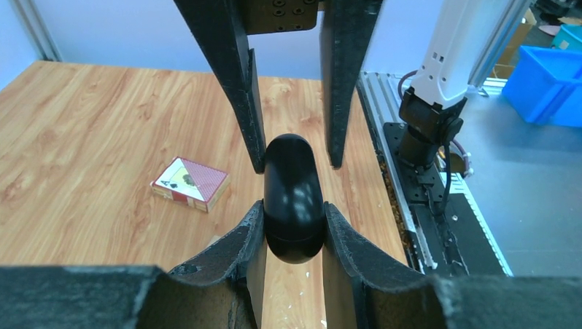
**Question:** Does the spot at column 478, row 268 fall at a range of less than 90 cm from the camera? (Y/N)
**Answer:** Y

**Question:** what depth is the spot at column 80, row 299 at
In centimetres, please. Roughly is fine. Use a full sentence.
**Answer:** The depth of the spot at column 80, row 299 is 3 cm.

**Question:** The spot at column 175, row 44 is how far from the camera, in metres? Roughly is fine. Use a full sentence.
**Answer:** The spot at column 175, row 44 has a depth from the camera of 0.73 m.

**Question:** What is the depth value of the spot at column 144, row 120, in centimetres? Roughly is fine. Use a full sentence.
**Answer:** The depth of the spot at column 144, row 120 is 58 cm.

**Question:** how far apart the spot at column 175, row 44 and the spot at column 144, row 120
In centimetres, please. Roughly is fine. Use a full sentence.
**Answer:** The 3D distance between the spot at column 175, row 44 and the spot at column 144, row 120 comes to 24 cm.

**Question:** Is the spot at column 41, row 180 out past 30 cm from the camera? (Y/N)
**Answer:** Y

